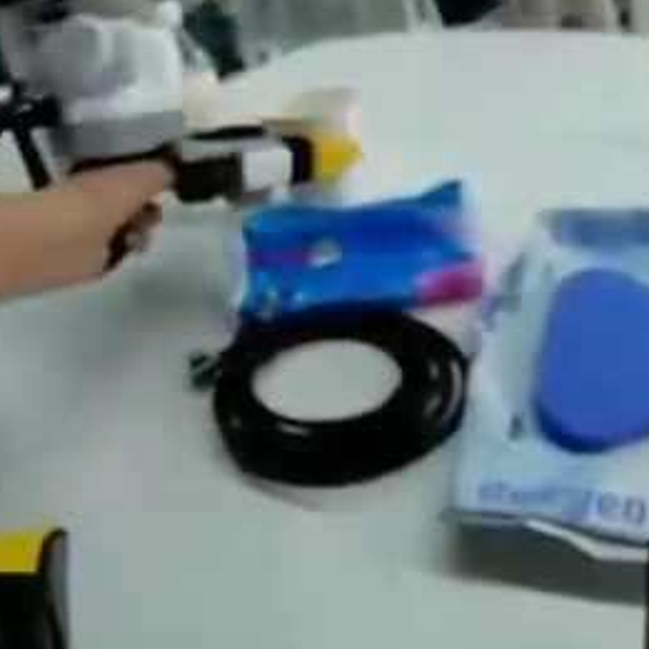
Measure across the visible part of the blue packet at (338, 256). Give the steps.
Actual span ≈ 12.7 cm
Edges: (245, 270), (468, 238)
Span in pixels = √((468 - 245)² + (270 - 238)²) = 225 px
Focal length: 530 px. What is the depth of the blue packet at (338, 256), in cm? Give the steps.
Distance from the camera = focal length · actual span / span in pixels = 530 · 12.7 / 225 = 29.9 cm
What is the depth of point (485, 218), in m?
0.34
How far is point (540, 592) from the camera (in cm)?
14.6
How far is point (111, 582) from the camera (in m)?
0.17
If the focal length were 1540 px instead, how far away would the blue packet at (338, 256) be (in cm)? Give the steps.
Distance from the camera = focal length · actual span / span in pixels = 1540 · 12.7 / 225 = 86.9 cm
